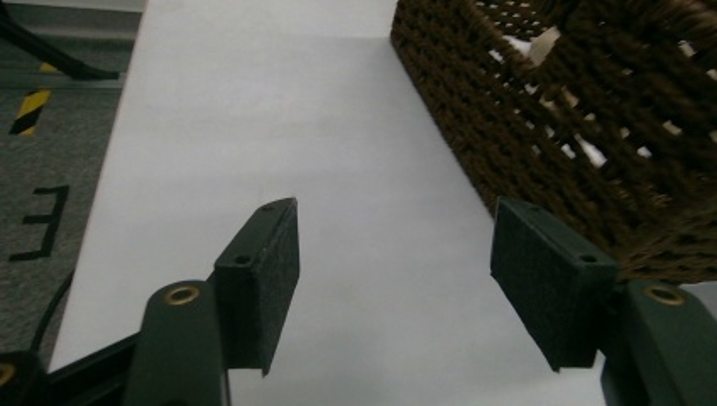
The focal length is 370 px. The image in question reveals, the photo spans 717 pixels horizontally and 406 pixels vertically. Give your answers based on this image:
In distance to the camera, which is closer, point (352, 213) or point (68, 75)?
point (352, 213)

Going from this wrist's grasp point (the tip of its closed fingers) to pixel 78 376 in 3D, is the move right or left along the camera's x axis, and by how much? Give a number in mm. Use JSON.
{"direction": "left", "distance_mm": 53}

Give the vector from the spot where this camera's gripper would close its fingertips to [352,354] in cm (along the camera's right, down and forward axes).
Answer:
(-1.2, 5.3, 3.3)

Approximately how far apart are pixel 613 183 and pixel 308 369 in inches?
5.47

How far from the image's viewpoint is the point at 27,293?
79.0 centimetres

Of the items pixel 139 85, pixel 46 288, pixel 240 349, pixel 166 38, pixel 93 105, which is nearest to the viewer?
pixel 240 349

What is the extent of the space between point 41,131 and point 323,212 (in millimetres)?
1279

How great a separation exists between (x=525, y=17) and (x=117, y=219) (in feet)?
1.174

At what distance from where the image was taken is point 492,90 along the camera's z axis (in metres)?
0.200

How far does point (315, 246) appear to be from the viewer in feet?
0.574

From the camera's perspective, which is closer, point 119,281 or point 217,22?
point 119,281

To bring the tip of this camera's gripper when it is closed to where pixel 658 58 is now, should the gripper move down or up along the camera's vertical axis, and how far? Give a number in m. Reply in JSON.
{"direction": "up", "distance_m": 0.057}

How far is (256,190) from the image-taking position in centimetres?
19.0

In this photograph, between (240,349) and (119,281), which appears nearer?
(240,349)

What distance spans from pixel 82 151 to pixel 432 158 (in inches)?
46.24

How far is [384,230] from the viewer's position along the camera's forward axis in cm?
18.8

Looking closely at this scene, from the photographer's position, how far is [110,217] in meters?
0.165

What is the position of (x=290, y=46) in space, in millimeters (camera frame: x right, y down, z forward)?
(-53, -121, 283)

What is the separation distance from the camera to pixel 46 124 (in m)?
1.080

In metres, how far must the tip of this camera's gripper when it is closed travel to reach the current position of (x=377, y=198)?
0.088

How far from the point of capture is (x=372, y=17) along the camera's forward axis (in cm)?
33.9

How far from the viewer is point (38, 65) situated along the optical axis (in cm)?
122.2

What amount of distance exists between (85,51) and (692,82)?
1.725 metres

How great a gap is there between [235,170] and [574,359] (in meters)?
0.171

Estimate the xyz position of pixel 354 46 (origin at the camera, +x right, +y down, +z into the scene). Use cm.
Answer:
(-0.4, -12.9, 30.1)

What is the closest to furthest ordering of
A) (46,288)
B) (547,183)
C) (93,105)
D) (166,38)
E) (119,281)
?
(119,281) < (547,183) < (166,38) < (46,288) < (93,105)

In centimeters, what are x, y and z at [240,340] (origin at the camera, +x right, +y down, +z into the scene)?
(-2.3, 2.7, 7.1)
